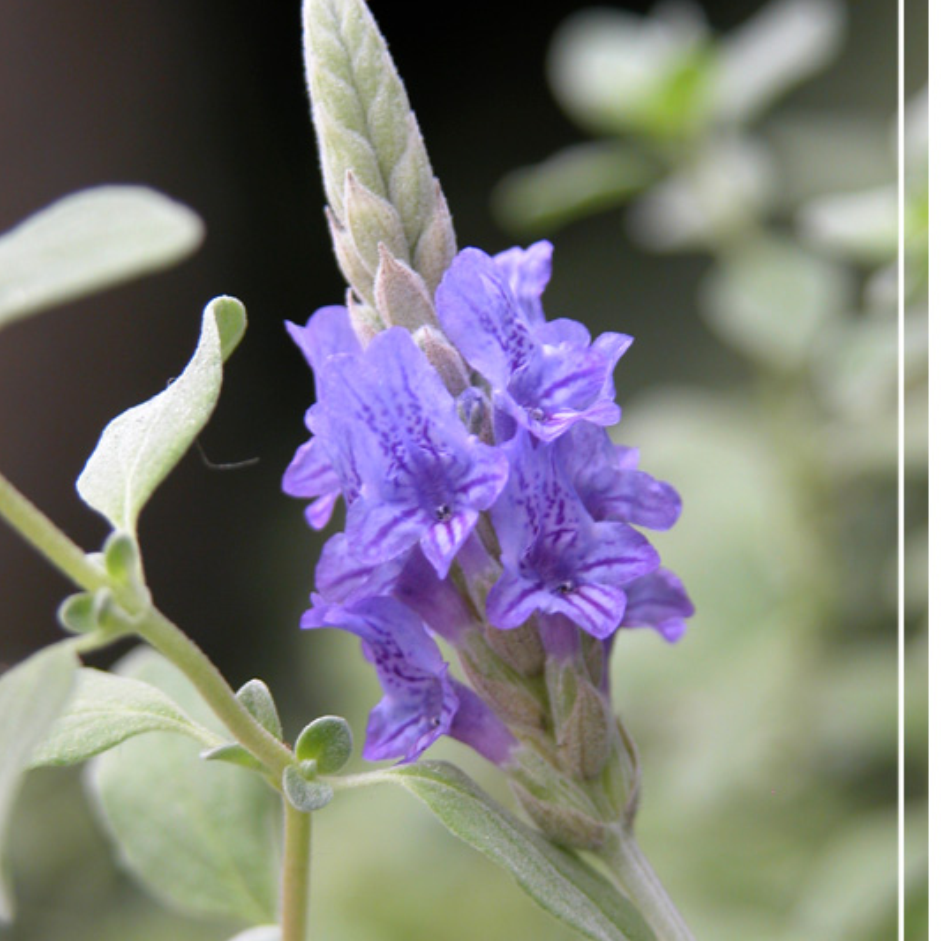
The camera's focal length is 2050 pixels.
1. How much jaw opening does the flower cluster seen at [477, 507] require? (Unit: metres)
0.026 metres
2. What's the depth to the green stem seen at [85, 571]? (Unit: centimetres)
13.7 centimetres
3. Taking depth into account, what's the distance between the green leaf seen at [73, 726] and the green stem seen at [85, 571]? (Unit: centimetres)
1.4 centimetres
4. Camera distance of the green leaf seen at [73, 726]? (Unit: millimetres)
145 millimetres
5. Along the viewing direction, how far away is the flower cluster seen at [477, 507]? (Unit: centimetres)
13.8 centimetres
